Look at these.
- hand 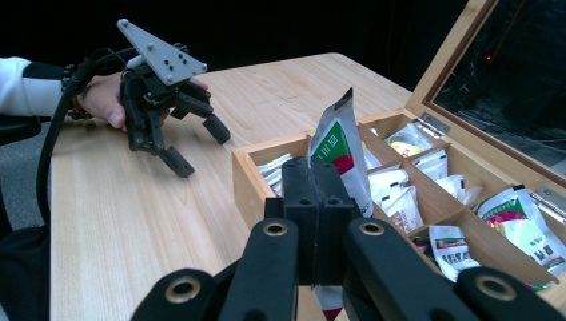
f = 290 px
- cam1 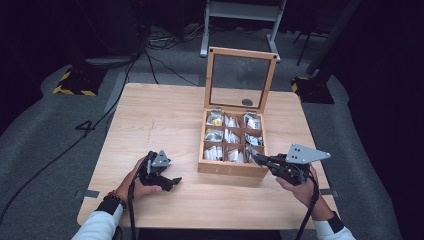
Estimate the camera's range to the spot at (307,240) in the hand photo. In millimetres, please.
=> The camera is 79 millimeters from the spot at (307,240) in the hand photo.
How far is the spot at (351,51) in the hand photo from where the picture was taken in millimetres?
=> I'd estimate 1564 millimeters.
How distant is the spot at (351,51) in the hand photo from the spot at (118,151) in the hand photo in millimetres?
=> 1443 millimeters or so.
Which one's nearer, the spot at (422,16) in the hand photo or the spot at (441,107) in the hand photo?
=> The spot at (441,107) in the hand photo is nearer the lens.
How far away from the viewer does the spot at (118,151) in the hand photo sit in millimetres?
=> Somewhere near 379 millimeters.
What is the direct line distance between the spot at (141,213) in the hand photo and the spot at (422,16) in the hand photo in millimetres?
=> approx 1575 millimeters
